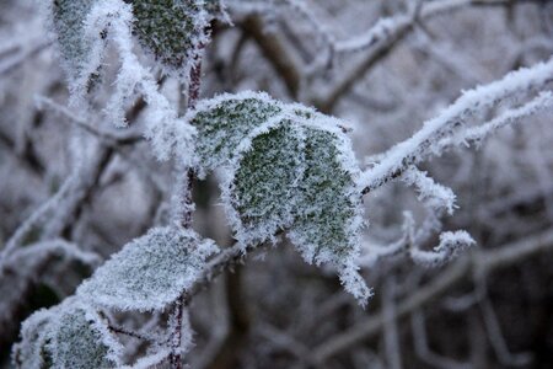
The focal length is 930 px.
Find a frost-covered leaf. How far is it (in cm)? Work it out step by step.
Position in the image: (285, 176)
Endpoints: (216, 97), (369, 294)
Apparent size = √((369 - 216)² + (294 - 97)²) = 249 px
Actual size ≈ 7.5 cm
Depth = focal length × actual size / apparent size = 930 × 7.5 / 249 = 28.0 cm
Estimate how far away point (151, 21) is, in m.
0.287
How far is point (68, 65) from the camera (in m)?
0.292
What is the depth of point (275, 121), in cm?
28.4
